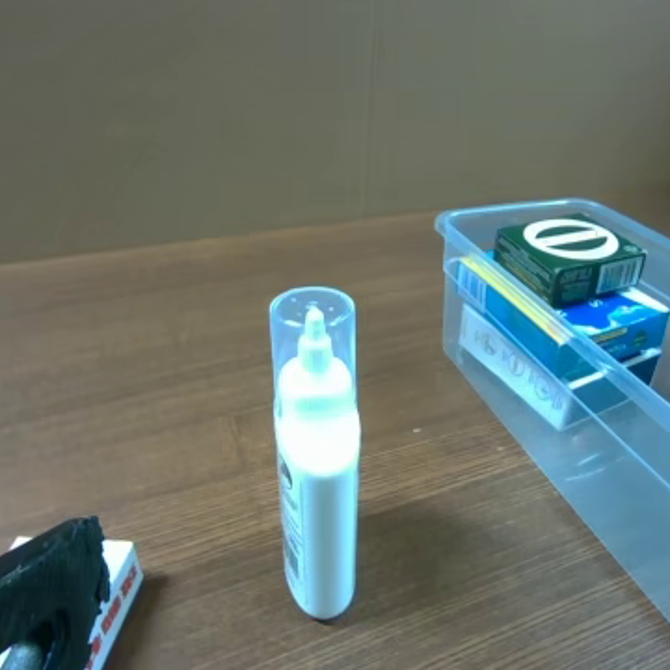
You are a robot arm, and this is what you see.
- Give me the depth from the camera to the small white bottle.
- Roughly 8 in.
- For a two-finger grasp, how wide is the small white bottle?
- I'd put it at 1 in.
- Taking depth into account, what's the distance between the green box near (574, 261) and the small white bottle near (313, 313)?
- Best guess: 7 in.
